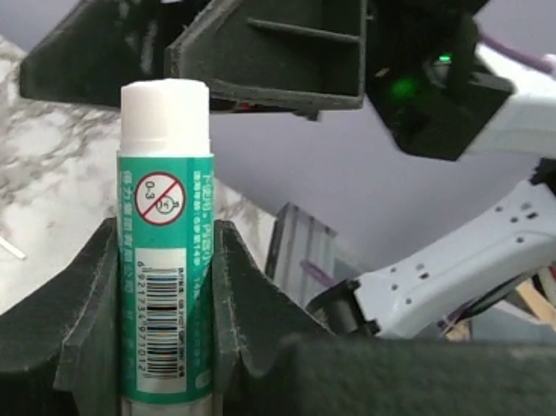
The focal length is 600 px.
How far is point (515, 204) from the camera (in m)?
0.518
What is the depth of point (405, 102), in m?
0.322
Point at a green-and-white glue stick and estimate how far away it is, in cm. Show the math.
Location: (165, 185)
Endpoints: (121, 272), (208, 272)
Apparent size = 208 - 121 = 87 px
Actual size ≈ 1.7 cm
Depth = focal length · actual size / apparent size = 600 · 1.7 / 87 = 11.7 cm
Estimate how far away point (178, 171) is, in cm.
11.3
